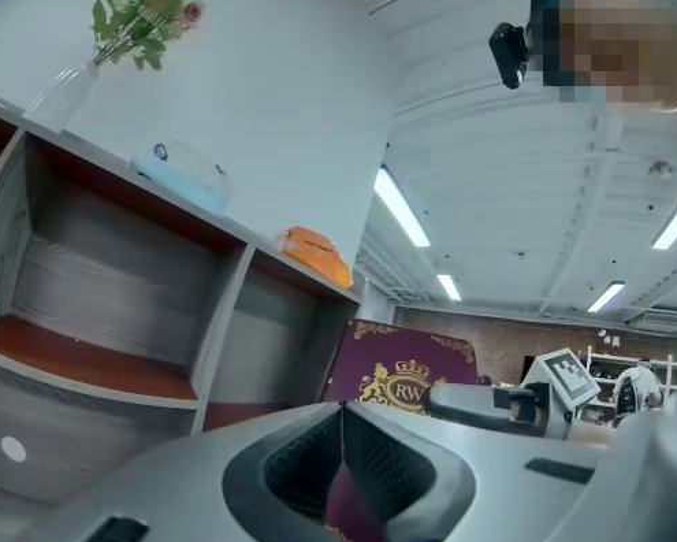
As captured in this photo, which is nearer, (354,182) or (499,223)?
(354,182)

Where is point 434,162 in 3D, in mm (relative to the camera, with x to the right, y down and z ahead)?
(930, -1098, 1843)

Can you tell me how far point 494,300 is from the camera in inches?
158.14

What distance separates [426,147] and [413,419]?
2.207 meters

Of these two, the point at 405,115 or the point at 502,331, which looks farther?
the point at 502,331

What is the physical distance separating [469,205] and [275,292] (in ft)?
8.375

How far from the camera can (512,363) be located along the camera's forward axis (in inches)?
136.57

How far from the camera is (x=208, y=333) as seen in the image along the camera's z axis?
0.784 ft

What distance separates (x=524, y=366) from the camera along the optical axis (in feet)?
10.356

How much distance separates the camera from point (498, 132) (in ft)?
4.239

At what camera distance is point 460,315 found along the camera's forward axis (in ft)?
15.425

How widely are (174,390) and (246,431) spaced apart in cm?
23.0

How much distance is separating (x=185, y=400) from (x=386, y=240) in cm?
350.7

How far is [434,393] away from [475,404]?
0.126ft

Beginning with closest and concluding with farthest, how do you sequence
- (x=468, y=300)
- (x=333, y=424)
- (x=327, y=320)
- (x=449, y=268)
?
(x=333, y=424) → (x=327, y=320) → (x=449, y=268) → (x=468, y=300)

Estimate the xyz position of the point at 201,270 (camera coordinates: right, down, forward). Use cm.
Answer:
(-23.1, -0.6, 31.6)

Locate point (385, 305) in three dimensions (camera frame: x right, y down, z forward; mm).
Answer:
(1281, 950, 5513)

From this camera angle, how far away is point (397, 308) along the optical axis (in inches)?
230.49

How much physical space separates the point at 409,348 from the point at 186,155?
365 mm

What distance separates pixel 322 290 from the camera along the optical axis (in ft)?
1.326

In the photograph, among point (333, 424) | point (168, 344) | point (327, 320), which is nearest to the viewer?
point (333, 424)

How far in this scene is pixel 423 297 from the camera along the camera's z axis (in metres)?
5.088

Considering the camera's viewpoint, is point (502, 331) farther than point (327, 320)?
Yes
